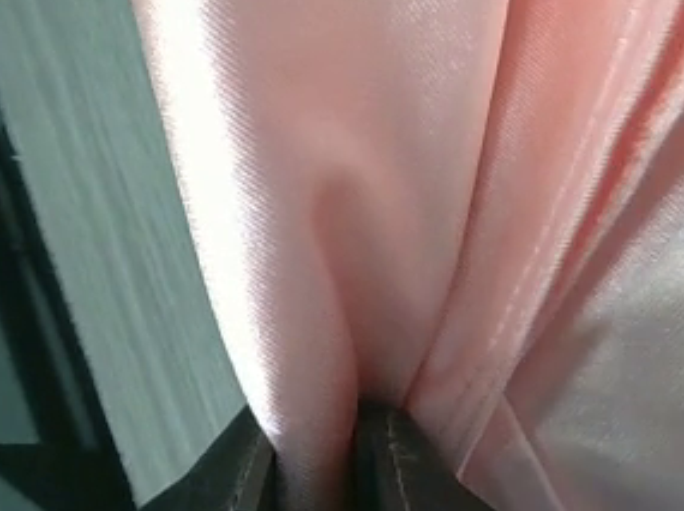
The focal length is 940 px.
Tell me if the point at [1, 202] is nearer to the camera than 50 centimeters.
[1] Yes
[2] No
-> 1
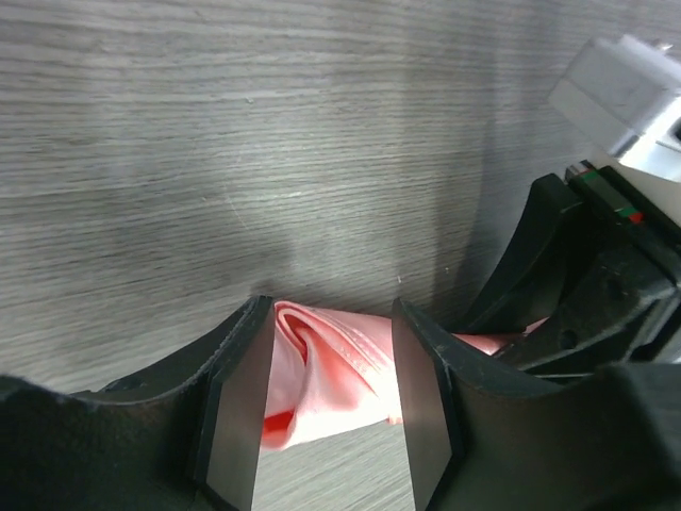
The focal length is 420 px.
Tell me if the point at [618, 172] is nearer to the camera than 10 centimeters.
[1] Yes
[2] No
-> 2
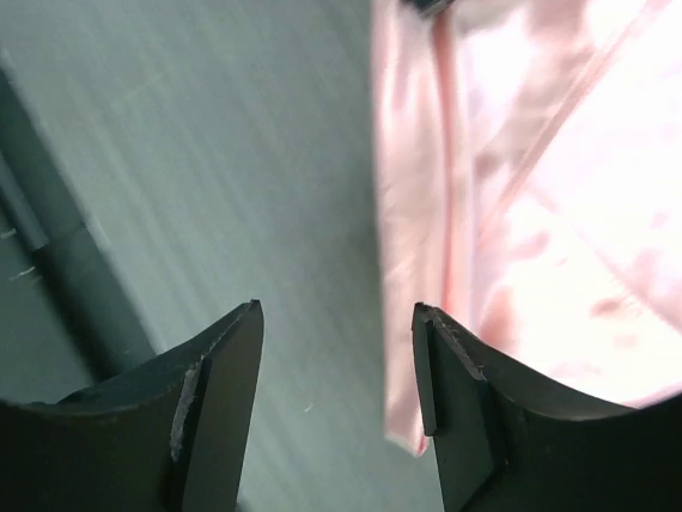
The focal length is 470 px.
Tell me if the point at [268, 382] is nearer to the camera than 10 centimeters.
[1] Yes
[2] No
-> 2
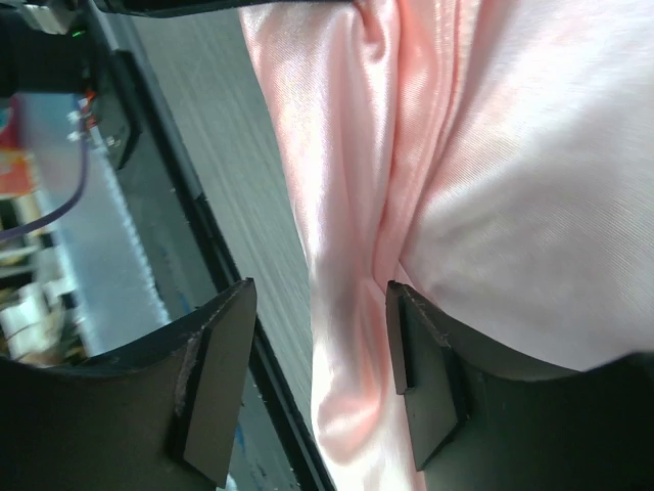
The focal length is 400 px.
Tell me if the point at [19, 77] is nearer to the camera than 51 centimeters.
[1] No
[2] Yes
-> 2
